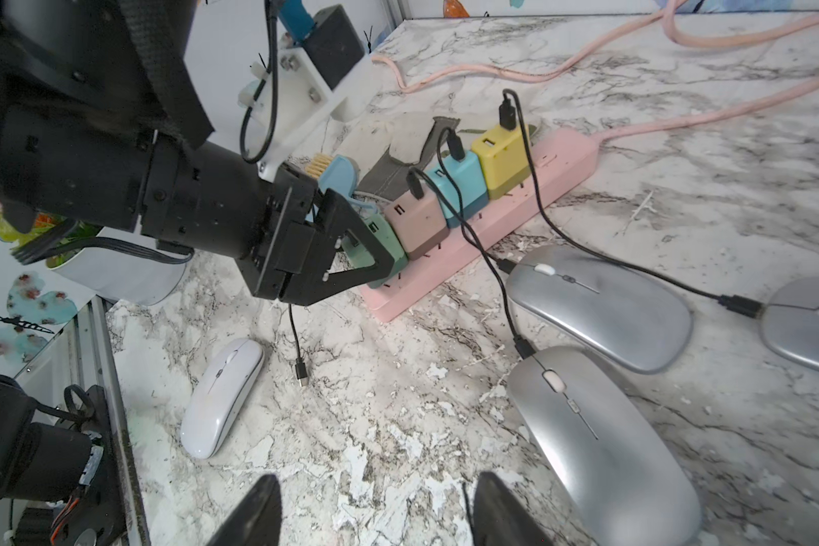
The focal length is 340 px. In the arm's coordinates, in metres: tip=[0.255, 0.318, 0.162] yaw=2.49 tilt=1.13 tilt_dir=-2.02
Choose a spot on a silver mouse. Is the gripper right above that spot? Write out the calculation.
Silver mouse: at (604, 461)
Spot straight below the gripper: (464, 535)
Error right in the image ~ 0.084 m
Error up in the image ~ 0.030 m
Image right, in the arm's axes = (cos(yaw), sin(yaw)) = (cos(2.49), sin(2.49)) = (-0.795, 0.606)
Image up, in the arm's axes = (-sin(yaw), cos(yaw)) = (-0.606, -0.795)
Move = error right * image right + error up * image up = 0.084 * (-0.795, 0.606) + 0.030 * (-0.606, -0.795) = (-0.085, 0.027) m
Goal = tip + move = (0.255, 0.318) + (-0.085, 0.027) = (0.170, 0.345) m
Length of the move = sqrt((-0.085)**2 + 0.027**2) = 0.089 m
Lined up (within 0.02 m)? 0.089 >= 0.02, so no
